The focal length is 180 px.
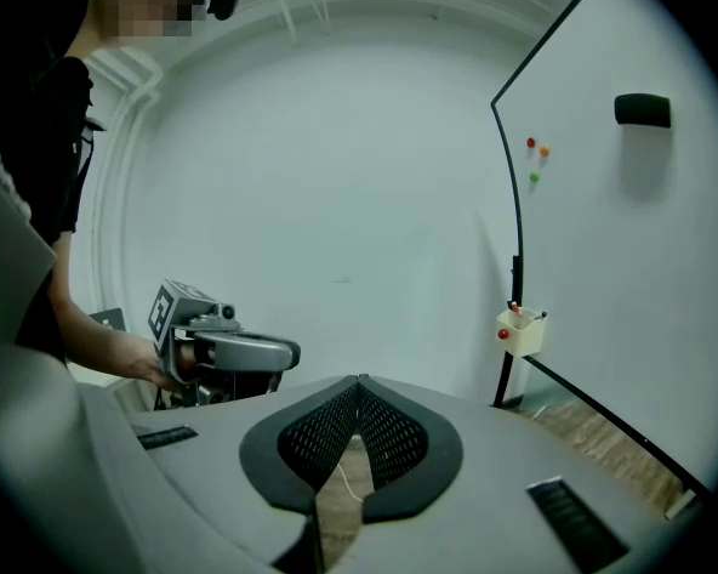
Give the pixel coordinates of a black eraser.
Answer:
(640, 111)

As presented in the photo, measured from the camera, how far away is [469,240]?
2.843 ft

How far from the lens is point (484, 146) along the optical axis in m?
0.780

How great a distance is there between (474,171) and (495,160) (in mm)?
186

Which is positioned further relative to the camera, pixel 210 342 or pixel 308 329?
pixel 308 329

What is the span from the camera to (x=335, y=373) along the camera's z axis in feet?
3.255

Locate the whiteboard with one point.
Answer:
(626, 254)

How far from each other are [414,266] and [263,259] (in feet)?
2.606

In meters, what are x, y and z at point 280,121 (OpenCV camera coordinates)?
(-0.463, -0.968, 0.805)

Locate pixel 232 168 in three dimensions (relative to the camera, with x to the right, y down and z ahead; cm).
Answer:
(-76.4, -71.0, 85.2)

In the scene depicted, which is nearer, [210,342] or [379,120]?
[210,342]

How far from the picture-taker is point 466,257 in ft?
2.888

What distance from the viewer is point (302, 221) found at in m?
0.886

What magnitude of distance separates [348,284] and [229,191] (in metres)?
0.899

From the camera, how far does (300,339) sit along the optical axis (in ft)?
3.187

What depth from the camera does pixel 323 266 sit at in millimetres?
914

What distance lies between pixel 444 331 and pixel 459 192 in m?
0.759

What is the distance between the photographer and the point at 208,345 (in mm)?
141

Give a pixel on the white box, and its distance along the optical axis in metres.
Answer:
[519,329], 0.412 metres

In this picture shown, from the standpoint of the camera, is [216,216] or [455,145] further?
[216,216]
